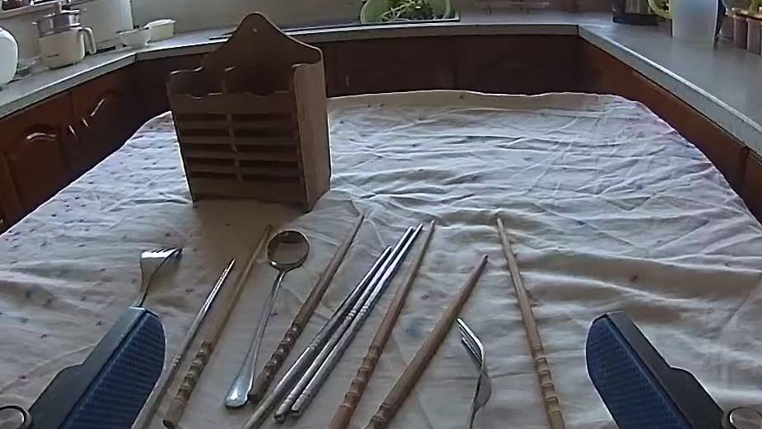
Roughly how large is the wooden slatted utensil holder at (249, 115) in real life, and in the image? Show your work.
True size: about 18.6 cm
Opposite edges: (242, 21), (254, 199)
Apparent size = sqrt((254 - 242)^2 + (199 - 21)^2) = 178 px
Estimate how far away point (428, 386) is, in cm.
26.4
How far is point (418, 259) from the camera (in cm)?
38.3
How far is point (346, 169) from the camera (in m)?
0.572
